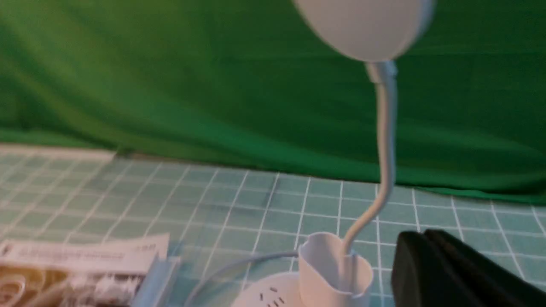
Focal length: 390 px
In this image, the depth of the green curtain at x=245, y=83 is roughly 53.6 cm.
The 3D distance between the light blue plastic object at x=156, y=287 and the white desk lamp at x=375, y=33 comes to 31.5 cm.
